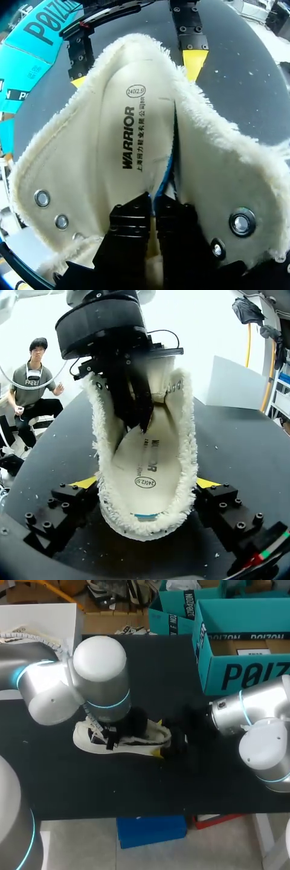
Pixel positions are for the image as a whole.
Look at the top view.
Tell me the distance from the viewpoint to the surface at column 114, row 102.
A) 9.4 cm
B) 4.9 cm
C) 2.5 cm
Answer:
A
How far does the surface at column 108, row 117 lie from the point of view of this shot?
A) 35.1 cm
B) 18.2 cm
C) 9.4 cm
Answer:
C
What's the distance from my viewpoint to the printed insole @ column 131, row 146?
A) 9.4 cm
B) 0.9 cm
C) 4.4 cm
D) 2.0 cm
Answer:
A
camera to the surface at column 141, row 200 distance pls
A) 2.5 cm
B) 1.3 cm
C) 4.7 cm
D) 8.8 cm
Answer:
D
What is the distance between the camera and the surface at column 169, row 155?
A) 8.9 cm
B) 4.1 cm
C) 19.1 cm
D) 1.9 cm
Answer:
A
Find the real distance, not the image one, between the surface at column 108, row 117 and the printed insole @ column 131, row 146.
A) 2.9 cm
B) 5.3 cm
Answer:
A
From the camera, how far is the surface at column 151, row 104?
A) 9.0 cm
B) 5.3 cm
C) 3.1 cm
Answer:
A
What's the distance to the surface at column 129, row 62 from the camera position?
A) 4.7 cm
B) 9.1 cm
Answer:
B
